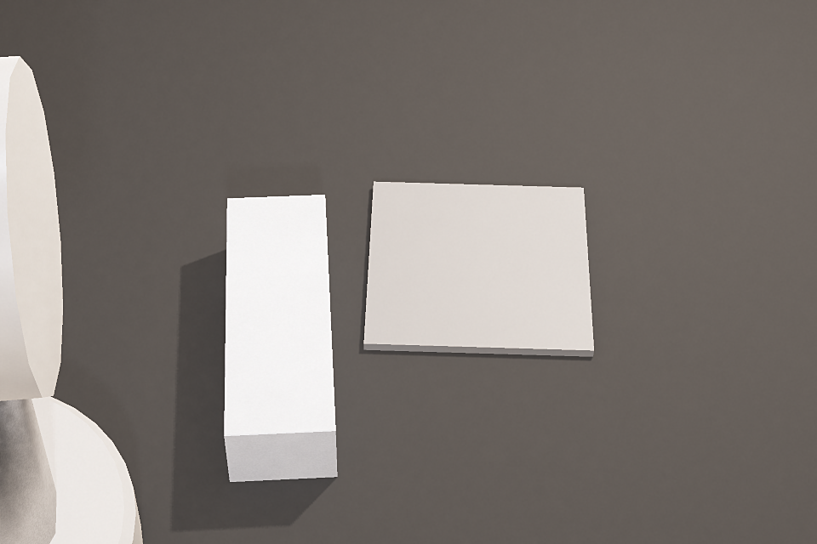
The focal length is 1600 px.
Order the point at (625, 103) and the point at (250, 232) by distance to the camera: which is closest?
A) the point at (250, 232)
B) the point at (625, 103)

A)

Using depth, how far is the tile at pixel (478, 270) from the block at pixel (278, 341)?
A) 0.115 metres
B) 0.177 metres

A)

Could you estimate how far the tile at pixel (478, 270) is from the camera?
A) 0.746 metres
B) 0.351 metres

A)

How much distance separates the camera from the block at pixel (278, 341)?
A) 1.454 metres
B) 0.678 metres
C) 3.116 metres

B)

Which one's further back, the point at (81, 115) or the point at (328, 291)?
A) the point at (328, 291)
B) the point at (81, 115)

B)

